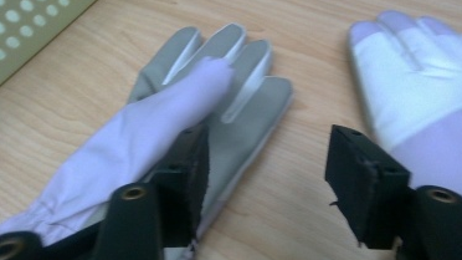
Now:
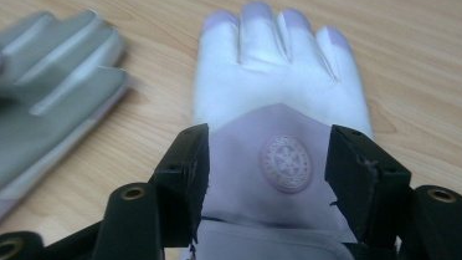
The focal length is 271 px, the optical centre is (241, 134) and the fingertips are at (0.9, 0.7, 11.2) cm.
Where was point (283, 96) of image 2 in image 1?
out of view
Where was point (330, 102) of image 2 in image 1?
out of view
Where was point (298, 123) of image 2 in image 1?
out of view
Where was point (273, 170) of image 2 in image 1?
out of view
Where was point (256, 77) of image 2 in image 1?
[440, 83]
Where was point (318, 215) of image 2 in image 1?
out of view
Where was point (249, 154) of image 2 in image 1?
[461, 152]
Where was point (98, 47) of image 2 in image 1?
[262, 59]
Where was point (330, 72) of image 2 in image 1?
out of view
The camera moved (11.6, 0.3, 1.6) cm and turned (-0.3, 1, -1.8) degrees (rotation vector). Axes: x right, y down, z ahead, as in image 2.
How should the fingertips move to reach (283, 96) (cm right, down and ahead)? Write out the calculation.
In image 1: out of view, so can't triangulate
Depth by eye ≈ 15.1 cm
Right of the camera = (x - centre x) · depth / focal length = (283 - 241) · 15.1 / 271 = 2.3 cm
Down from the camera = (y - centre y) · depth / focal length = (96 - 134) · 15.1 / 271 = -2.1 cm
Offset = (right, down, depth) - fingertips = (2.3, -2.1, 15.1) - (0.9, 0.7, 11.2) = (1.4, -2.8, 3.9) cm
Would closing now pinch that exact spot? no
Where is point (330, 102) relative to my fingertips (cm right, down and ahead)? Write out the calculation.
In image 1: out of view, so can't triangulate
Depth by eye ≈ 15.5 cm
Right of the camera = (x - centre x) · depth / focal length = (330 - 241) · 15.5 / 271 = 5.1 cm
Down from the camera = (y - centre y) · depth / focal length = (102 - 134) · 15.5 / 271 = -1.8 cm
Offset = (right, down, depth) - fingertips = (5.1, -1.8, 15.5) - (0.9, 0.7, 11.2) = (4.2, -2.5, 4.3) cm
Would closing now pinch that exact spot? no
